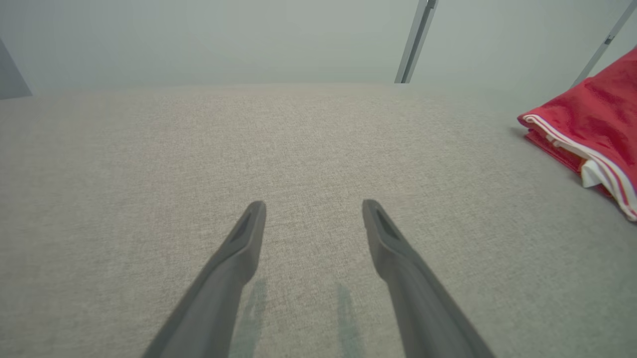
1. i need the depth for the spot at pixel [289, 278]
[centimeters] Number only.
14.1
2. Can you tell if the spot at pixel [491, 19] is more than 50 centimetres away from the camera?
yes
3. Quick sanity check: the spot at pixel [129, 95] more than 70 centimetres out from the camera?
no
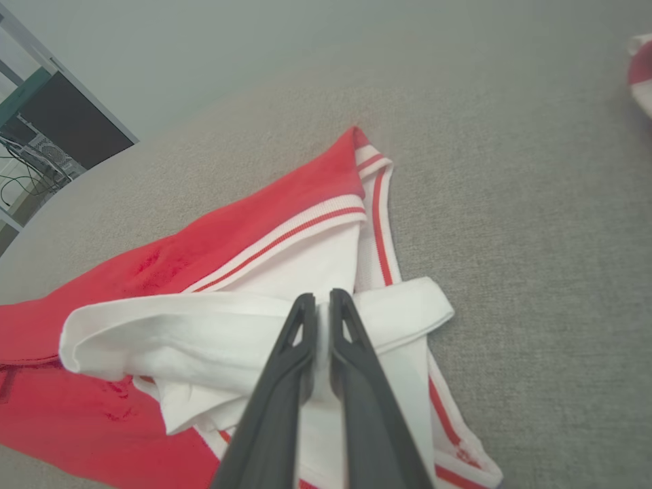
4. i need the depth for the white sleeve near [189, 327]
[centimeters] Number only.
11.9
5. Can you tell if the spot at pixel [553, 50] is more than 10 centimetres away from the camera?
yes
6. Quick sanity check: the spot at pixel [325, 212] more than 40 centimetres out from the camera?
no
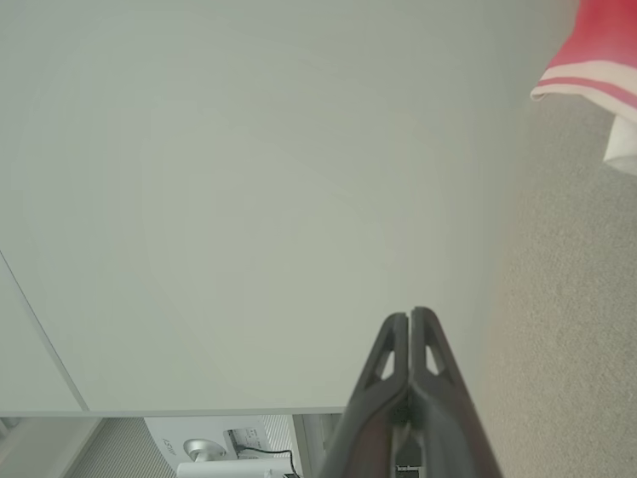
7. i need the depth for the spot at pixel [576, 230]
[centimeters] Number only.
24.2
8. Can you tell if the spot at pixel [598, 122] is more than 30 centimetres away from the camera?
no
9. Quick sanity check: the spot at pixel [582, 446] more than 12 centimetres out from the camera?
yes
